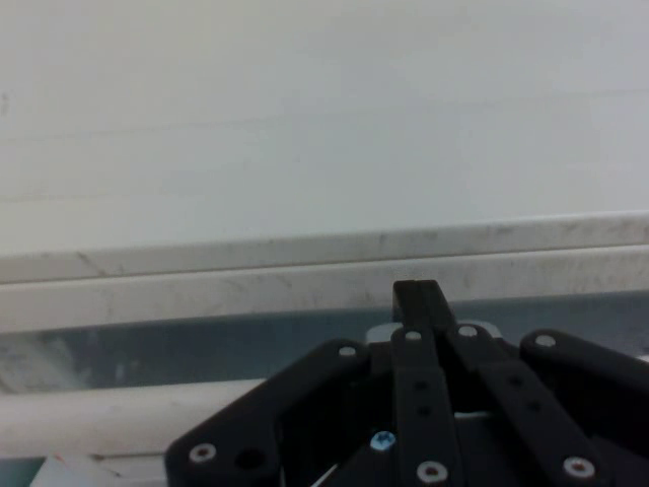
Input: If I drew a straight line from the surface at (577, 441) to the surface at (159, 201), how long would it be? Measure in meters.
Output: 0.141 m.
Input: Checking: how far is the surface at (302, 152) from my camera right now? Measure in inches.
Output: 8.0 in.
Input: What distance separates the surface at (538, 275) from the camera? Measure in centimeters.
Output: 18.9 cm.
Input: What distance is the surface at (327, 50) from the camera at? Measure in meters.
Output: 0.238 m.
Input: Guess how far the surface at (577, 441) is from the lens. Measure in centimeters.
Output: 9.9 cm.
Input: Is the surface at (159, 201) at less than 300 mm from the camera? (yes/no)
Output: Yes.
